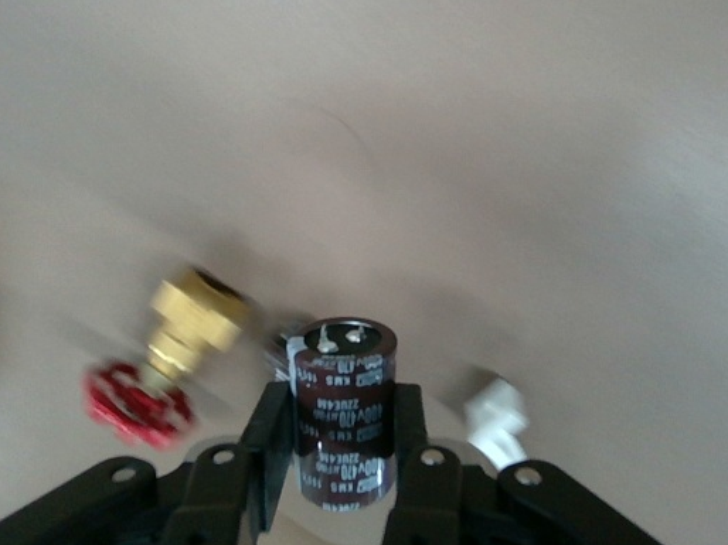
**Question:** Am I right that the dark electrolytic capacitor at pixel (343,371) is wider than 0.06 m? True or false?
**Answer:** False

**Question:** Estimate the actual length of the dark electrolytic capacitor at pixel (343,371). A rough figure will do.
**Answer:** 0.05 m

